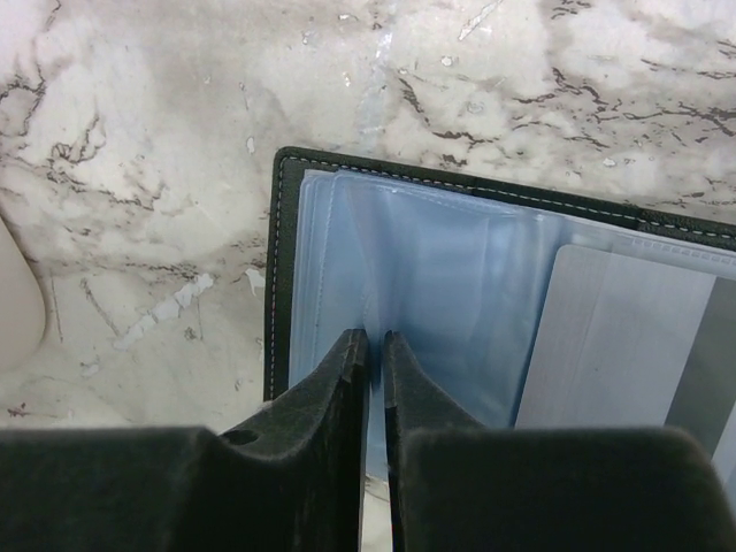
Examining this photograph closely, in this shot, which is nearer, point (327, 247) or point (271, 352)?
point (327, 247)

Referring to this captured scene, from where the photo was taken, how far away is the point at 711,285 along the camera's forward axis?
0.12 metres

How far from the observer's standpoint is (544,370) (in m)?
0.14

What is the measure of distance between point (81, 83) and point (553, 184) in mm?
156

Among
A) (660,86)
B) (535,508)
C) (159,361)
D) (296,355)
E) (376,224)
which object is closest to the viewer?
(535,508)

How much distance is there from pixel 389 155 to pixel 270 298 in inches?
2.45

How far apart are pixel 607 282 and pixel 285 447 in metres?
0.10

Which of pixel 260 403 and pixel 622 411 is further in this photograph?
pixel 260 403

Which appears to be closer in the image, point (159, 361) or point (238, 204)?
point (238, 204)

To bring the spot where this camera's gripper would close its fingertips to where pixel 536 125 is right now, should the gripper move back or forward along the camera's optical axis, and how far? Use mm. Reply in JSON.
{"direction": "back", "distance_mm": 23}

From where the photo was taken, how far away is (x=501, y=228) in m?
0.13

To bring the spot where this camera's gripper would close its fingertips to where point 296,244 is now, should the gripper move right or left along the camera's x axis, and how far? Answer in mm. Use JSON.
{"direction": "left", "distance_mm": 25}

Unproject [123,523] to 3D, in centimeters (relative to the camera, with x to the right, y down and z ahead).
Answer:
(-1.5, 1.5, 3.0)

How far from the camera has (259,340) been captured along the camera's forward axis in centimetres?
17.7

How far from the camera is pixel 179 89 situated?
0.521 feet

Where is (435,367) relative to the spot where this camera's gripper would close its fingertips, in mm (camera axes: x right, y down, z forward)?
(18, 8, 1)

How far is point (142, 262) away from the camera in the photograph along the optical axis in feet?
0.60

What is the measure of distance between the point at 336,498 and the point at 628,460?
0.06 meters

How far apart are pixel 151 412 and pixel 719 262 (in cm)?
20.4

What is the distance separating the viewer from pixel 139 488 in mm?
32

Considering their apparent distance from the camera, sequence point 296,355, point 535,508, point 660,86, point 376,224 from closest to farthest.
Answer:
point 535,508
point 660,86
point 376,224
point 296,355

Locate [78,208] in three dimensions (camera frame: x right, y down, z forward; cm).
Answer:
(-10.6, -2.5, 18.7)

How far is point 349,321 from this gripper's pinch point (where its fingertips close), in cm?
1.2

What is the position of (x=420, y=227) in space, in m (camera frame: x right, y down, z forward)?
(0.015, -0.014, 0.141)

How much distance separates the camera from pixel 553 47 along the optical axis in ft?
0.39

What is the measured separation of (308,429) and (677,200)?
0.10m

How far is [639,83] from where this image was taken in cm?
11.6
